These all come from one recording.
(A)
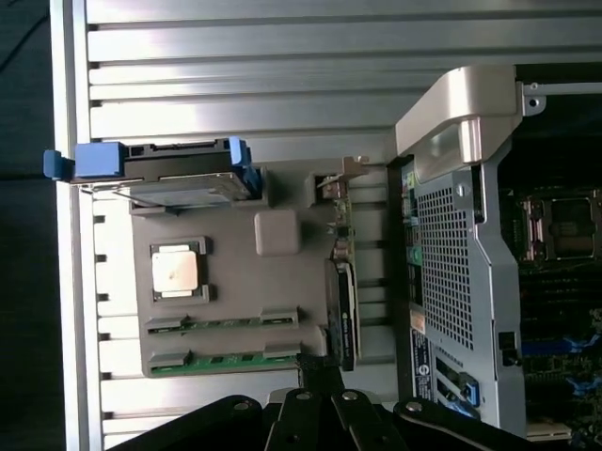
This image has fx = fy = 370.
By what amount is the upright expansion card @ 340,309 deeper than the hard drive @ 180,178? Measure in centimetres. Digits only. 7.0
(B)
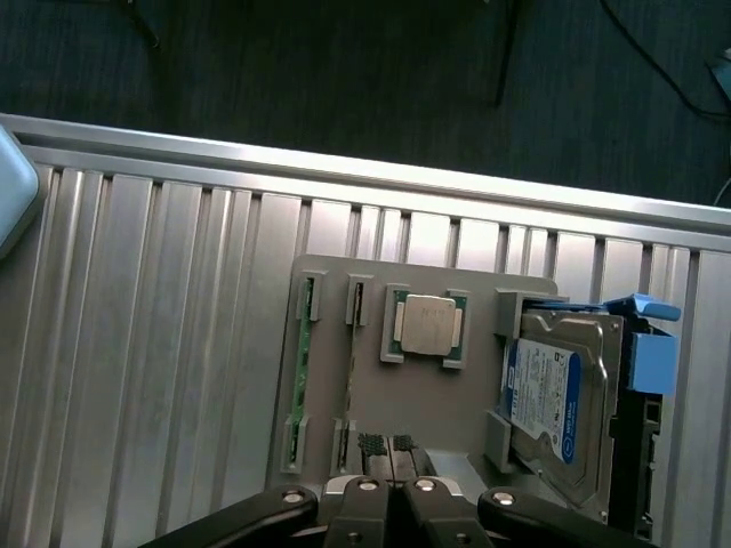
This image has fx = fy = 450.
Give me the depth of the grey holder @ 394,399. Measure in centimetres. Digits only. 34.5
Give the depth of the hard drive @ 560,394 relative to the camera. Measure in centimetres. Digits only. 25.0
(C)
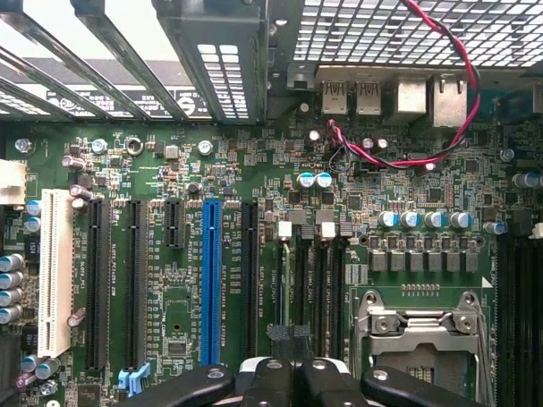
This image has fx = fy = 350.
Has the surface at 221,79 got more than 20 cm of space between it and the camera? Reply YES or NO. NO
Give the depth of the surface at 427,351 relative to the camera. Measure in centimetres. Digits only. 19.2
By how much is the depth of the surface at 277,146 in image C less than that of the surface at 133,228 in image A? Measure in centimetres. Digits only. 17.3
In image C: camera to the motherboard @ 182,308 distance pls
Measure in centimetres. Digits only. 19.3
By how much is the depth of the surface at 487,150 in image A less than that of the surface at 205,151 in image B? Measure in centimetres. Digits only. 13.5
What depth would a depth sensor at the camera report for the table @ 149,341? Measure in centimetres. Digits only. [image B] 34.9
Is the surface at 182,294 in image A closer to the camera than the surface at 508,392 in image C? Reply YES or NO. NO
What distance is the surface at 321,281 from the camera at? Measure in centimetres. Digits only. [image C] 19.3
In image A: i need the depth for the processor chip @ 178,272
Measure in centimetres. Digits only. 35.4
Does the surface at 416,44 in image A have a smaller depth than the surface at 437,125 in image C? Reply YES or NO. NO
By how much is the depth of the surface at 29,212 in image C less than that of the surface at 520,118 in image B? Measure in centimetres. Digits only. 105.7
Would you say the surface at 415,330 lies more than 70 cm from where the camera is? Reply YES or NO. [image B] NO
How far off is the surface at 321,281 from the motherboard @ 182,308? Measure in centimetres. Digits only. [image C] 7.8
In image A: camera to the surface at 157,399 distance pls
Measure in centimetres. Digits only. 37.1
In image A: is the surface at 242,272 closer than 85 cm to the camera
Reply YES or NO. YES
